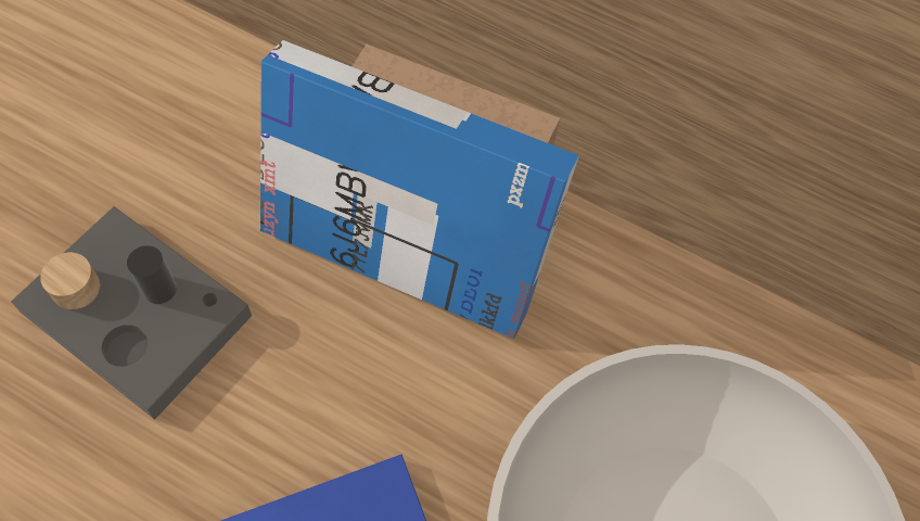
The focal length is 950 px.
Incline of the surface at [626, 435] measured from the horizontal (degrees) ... 29°
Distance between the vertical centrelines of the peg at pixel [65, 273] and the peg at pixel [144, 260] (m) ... 0.038 metres
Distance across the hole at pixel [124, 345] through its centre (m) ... 0.020 metres
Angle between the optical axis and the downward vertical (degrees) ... 28°
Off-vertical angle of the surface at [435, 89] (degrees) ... 90°
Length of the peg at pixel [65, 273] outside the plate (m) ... 0.014 metres
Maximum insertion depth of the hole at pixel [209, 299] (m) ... 0.012 metres
